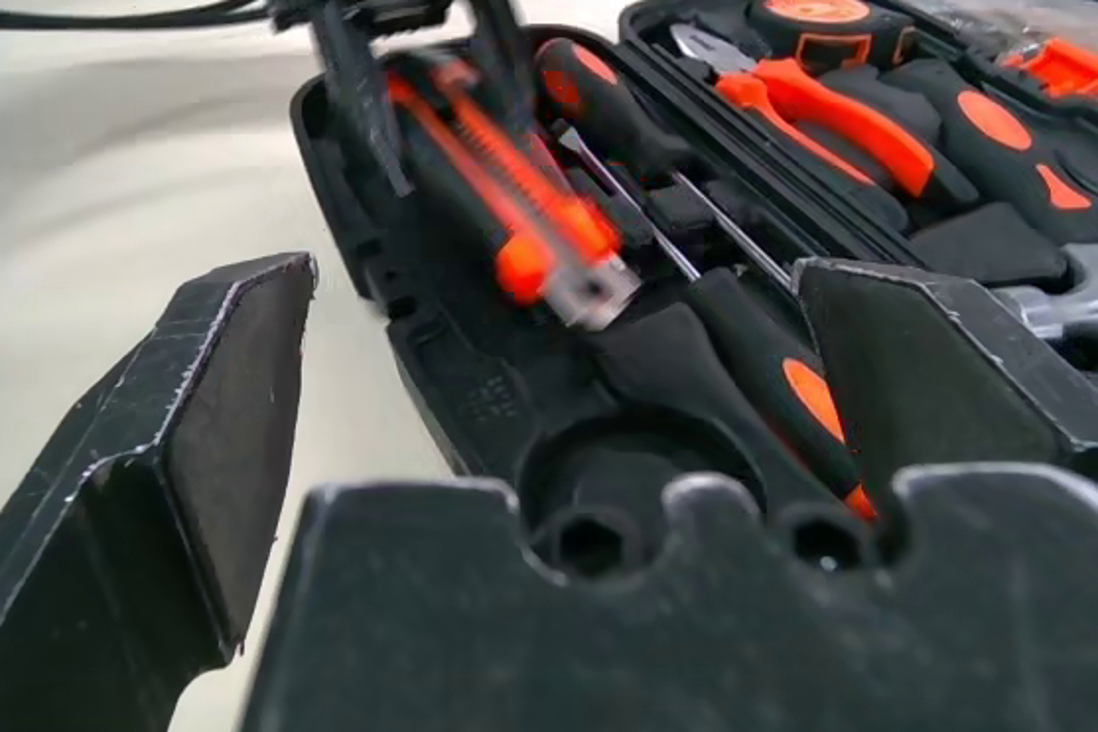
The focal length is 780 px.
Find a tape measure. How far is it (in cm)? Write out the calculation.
Location: (823, 28)
Edge pixels: (755, 32), (913, 32)
Apparent span = 913 - 755 = 158 px
True span ≈ 7.1 cm
Depth = focal length × true span / apparent span = 780 × 7.1 / 158 = 35.1 cm
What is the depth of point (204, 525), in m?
0.06
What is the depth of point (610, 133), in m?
0.28
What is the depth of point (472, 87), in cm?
24.7
